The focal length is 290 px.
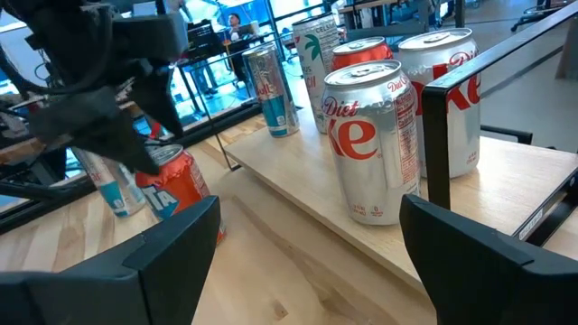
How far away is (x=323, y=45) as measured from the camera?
0.38 meters

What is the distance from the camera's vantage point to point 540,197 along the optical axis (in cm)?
23.5

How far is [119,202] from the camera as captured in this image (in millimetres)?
466

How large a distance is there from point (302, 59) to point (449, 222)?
1.144 ft

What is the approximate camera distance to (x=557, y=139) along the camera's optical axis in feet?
5.47

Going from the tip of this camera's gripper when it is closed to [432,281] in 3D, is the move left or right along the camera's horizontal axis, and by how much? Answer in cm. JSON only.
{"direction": "right", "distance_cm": 3.6}

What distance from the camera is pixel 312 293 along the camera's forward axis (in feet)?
0.87

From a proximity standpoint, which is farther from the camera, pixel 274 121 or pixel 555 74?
pixel 555 74

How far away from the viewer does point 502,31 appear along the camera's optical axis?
3.11 metres

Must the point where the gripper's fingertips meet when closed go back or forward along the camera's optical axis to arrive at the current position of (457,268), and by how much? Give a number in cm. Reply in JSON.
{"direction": "back", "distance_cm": 2.9}

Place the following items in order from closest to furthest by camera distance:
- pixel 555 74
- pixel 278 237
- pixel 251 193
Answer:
pixel 278 237, pixel 251 193, pixel 555 74

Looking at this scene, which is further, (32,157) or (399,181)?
(32,157)

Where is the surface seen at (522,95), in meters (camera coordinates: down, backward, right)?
(-0.485, -2.201, 1.749)

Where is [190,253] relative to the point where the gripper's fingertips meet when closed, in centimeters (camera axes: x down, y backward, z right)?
(0.7, 2.9, -3.7)

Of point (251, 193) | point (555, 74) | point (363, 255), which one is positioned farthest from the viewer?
point (555, 74)

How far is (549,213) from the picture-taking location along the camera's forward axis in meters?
0.25

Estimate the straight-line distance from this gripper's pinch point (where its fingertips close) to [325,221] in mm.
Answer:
185

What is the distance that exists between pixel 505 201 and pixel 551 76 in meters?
2.94

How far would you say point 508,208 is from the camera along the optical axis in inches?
9.18

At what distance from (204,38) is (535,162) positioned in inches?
113.03

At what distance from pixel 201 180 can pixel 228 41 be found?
9.416ft

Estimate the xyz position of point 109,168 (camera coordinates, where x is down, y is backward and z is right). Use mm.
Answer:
(12, -445, -270)

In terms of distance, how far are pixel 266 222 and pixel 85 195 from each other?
1.524ft

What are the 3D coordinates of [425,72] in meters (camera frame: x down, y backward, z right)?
(-0.066, -0.224, 0.104)

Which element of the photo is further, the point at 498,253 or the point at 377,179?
the point at 377,179

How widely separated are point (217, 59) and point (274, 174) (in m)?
2.81

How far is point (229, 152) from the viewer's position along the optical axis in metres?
0.49
